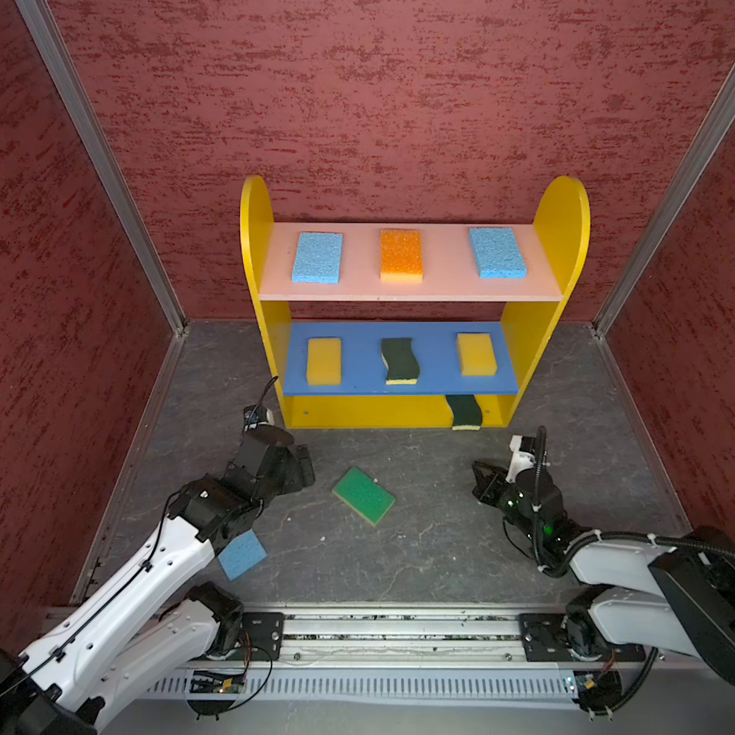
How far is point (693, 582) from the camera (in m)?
0.453
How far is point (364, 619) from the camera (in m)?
0.790
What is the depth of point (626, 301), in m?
1.167
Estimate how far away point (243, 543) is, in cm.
85.0
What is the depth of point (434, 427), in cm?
103.0
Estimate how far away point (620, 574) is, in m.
0.568
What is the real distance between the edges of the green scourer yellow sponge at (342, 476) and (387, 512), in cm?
11.8
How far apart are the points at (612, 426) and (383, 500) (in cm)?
57.0
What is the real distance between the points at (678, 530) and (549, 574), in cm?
45.3
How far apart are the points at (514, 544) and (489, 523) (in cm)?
11.1
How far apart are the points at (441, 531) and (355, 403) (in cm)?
33.6
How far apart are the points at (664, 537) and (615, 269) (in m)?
0.806
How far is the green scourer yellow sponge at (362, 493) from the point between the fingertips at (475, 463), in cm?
23.8
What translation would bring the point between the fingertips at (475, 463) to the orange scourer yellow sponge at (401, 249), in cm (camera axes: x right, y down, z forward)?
-16.2, -39.7, -15.2
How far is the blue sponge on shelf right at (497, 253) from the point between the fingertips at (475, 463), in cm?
41.8
